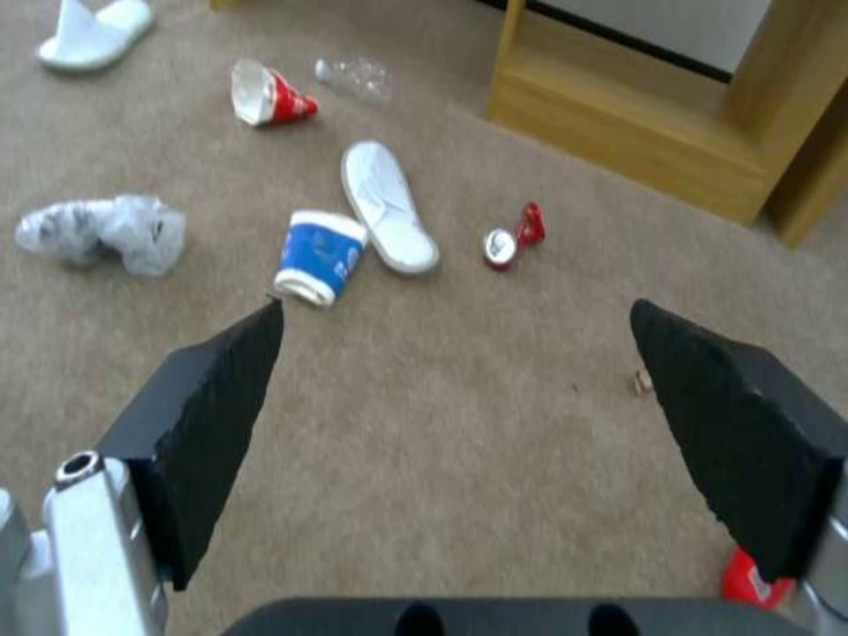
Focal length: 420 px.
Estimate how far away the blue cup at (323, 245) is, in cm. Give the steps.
True size ≈ 12.1 cm
Edges: (306, 299), (334, 214)
Size in the image = sqrt((334 - 306)^2 + (299 - 214)^2) = 89 px
Distance = focal length * true size / size in the image = 420 * 12.1 / 89 = 57.1 cm
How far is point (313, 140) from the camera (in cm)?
77.0
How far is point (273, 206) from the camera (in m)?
0.653
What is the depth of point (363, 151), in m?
0.724
